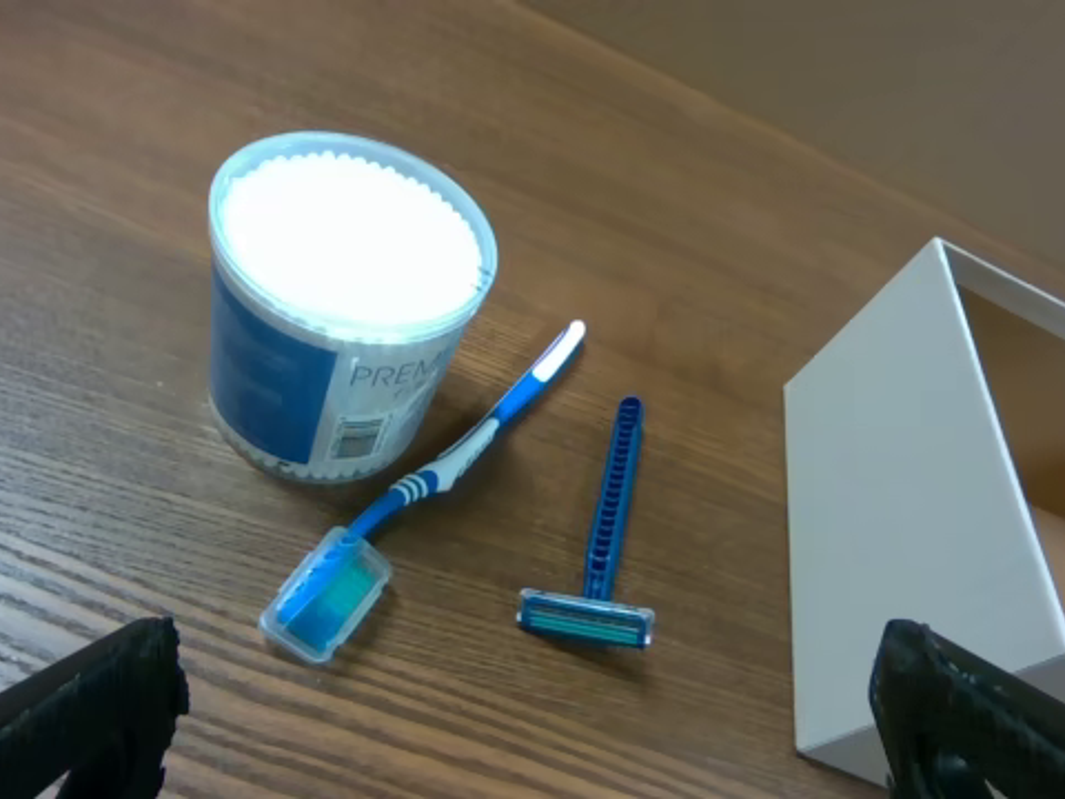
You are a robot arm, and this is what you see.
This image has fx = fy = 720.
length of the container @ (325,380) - 0.109m.
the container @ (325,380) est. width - 0.071m.
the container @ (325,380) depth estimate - 0.197m.
